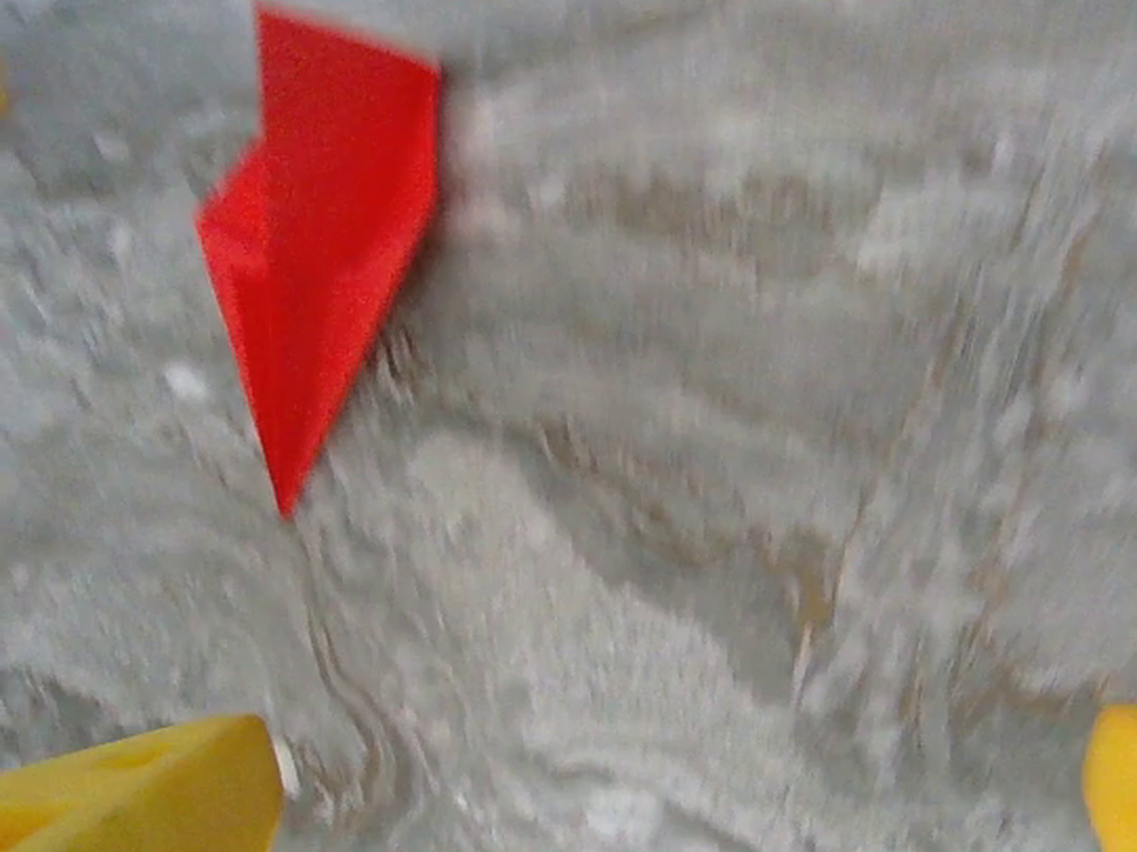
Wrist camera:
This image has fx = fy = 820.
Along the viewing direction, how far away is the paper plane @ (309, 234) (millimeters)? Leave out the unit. 322
